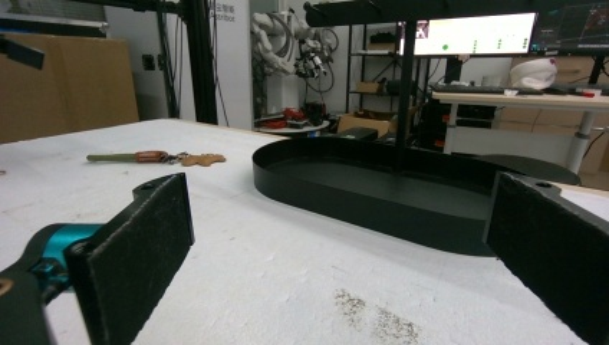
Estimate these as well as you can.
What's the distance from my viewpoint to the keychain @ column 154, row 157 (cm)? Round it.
Approximately 42 centimetres.
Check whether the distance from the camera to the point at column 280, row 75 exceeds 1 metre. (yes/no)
yes
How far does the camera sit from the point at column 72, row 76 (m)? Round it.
Estimated at 1.71 metres.
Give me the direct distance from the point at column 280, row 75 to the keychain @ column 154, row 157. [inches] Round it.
They're about 117 inches apart.
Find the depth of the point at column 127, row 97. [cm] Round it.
Close to 195 centimetres.
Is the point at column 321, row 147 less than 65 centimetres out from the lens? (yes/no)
yes
